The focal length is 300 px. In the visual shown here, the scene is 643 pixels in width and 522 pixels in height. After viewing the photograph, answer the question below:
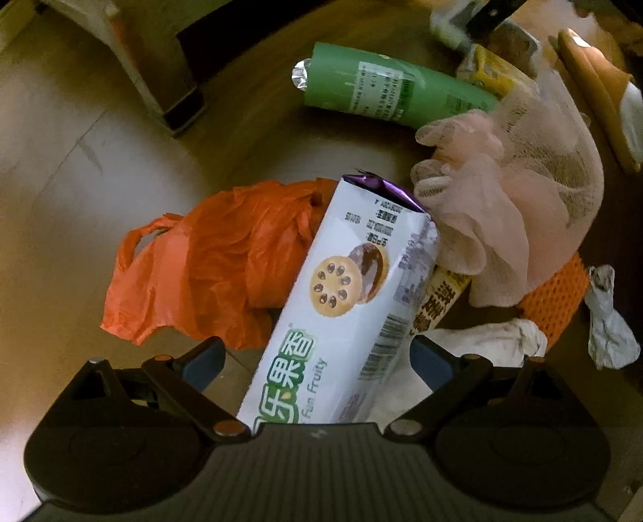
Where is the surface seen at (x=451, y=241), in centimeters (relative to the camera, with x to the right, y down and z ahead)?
(7.1, -1.4, 15.0)

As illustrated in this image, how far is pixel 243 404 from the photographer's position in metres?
0.128

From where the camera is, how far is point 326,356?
118mm

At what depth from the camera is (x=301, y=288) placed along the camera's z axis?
0.128 metres

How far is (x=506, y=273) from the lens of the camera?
15.1cm

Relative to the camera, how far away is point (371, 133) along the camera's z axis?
0.681 ft

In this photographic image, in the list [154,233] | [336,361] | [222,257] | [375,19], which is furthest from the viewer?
[375,19]

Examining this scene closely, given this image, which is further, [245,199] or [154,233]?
[154,233]

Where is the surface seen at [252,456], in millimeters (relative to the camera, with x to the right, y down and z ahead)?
(-13, 38, 51)

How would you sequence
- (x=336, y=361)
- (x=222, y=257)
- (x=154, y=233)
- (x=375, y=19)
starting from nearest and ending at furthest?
(x=336, y=361)
(x=222, y=257)
(x=154, y=233)
(x=375, y=19)

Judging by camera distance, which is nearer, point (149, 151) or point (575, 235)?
point (575, 235)

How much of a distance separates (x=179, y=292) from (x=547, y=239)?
0.198 metres

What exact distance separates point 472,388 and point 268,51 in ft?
0.882

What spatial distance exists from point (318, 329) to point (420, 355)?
1.81 inches

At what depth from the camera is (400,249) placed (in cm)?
12.0

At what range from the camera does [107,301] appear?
0.447ft

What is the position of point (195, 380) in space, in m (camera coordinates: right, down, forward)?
(-0.046, 0.043, 0.102)

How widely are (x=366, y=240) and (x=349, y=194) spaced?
0.077 feet

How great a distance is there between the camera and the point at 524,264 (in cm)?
13.6

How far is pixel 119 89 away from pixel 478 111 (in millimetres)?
289

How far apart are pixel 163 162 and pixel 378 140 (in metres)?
0.159

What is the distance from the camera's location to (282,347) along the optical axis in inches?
4.93
